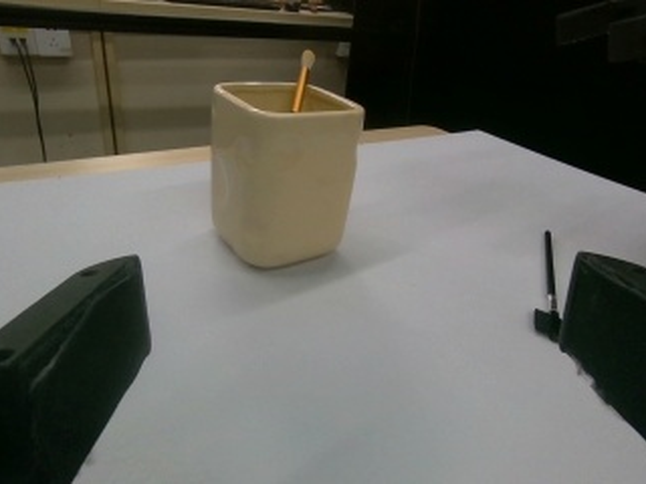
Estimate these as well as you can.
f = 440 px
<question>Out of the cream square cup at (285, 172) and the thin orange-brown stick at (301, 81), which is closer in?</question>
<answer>cream square cup</answer>
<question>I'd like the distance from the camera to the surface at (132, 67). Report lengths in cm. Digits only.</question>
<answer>134.8</answer>
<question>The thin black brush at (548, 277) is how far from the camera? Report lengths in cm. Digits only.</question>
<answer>34.0</answer>
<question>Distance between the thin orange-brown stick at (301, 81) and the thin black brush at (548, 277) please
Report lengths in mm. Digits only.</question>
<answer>238</answer>
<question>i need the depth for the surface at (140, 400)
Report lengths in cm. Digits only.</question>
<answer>19.9</answer>
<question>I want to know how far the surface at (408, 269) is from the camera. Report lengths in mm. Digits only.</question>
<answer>326</answer>
